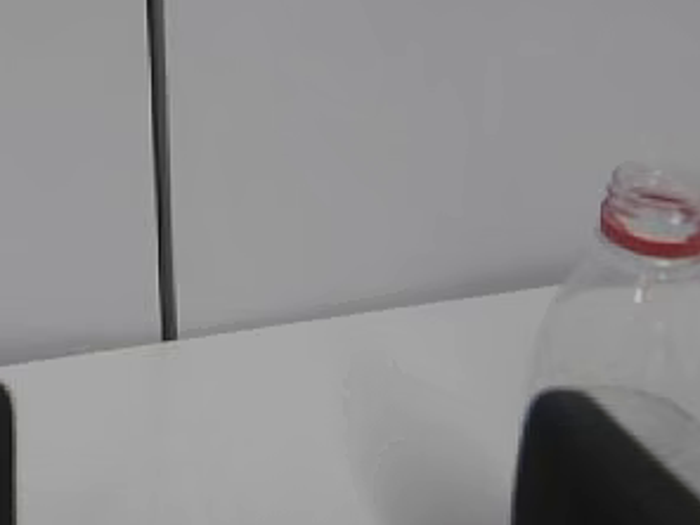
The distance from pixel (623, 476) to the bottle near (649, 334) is 10 inches.
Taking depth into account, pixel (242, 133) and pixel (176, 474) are 7 inches apart.
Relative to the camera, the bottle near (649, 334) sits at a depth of 14 inches.
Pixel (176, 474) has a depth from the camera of 22 inches.
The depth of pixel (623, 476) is 4 inches.
